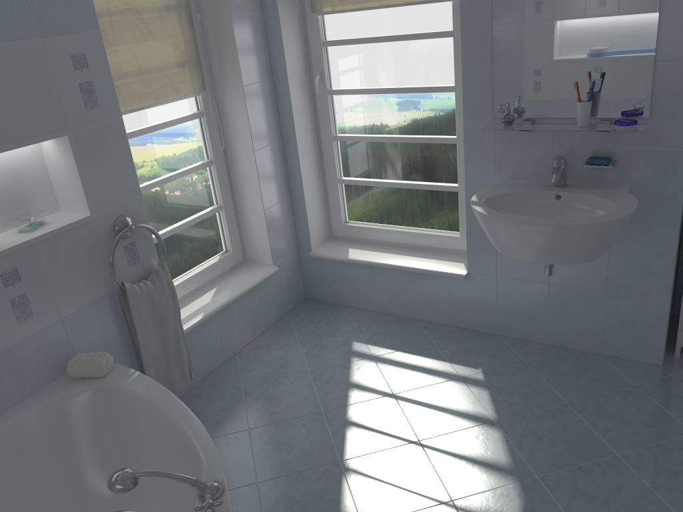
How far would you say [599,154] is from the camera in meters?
2.47

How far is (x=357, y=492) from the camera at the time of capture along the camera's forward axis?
7.19ft

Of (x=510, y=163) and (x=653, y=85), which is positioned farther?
(x=510, y=163)

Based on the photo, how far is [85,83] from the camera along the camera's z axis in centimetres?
225

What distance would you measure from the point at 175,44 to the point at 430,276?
172 centimetres

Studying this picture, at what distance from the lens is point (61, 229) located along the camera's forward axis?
2227 millimetres

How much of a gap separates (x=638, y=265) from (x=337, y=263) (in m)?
1.59

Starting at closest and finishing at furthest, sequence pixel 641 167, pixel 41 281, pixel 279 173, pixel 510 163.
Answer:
pixel 41 281, pixel 641 167, pixel 510 163, pixel 279 173

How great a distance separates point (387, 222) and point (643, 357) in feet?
4.85

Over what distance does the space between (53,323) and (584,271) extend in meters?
2.26

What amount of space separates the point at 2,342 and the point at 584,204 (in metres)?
2.29

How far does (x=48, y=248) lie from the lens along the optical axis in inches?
86.6

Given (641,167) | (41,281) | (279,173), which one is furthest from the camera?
(279,173)

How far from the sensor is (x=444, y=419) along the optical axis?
2.51 meters

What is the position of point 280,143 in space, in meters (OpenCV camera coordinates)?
(-0.34, -0.63, 3.30)

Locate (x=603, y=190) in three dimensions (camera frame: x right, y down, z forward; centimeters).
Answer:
(107, -27, 243)

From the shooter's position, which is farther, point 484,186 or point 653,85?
point 484,186

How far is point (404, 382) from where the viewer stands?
2783 mm

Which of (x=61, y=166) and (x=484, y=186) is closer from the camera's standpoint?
(x=61, y=166)

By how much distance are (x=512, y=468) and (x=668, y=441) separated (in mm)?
613

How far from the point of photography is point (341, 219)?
140 inches

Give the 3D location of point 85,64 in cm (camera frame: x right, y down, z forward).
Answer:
(-97, -73, 224)

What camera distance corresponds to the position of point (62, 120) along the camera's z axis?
2.19m
